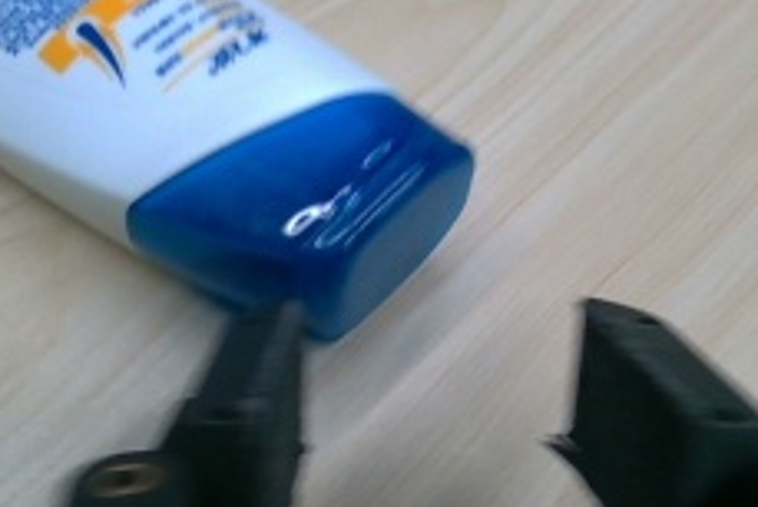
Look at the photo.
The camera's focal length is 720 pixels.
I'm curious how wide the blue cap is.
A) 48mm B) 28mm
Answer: A) 48mm
